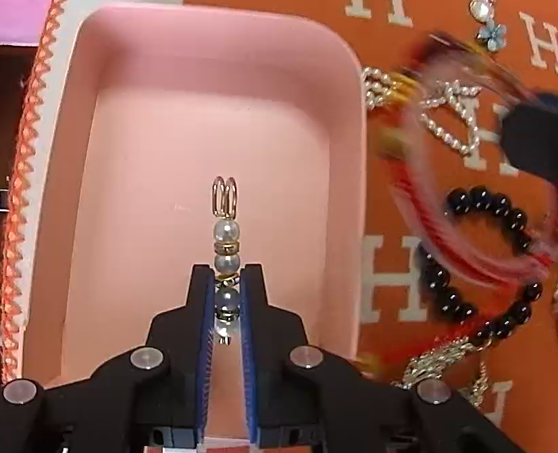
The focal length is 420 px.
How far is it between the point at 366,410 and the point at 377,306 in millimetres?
148

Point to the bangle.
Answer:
(434, 204)

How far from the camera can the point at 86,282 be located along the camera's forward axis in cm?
18.8

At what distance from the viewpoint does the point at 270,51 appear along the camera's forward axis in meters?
0.187

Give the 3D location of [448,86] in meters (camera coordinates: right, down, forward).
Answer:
(0.106, -0.082, 0.231)

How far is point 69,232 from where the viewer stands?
18.0 cm

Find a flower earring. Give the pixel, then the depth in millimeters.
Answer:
(491, 32), 232 millimeters

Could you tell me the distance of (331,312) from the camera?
191 millimetres

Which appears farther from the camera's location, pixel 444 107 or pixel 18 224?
pixel 444 107

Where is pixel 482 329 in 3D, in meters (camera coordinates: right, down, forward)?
(0.117, 0.063, 0.215)

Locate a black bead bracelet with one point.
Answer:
(475,251)

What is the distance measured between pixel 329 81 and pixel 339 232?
0.236ft

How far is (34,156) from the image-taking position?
18.5 centimetres

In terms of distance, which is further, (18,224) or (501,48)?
(501,48)

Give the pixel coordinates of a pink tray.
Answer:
(219, 36)

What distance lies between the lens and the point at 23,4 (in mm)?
455

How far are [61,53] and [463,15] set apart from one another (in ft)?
0.865

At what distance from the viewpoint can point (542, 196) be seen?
24.1cm

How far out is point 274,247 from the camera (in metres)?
0.204

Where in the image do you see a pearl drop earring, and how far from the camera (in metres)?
(224,242), 0.129 metres

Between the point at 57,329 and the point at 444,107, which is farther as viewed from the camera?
the point at 444,107

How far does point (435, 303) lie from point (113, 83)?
0.690 ft
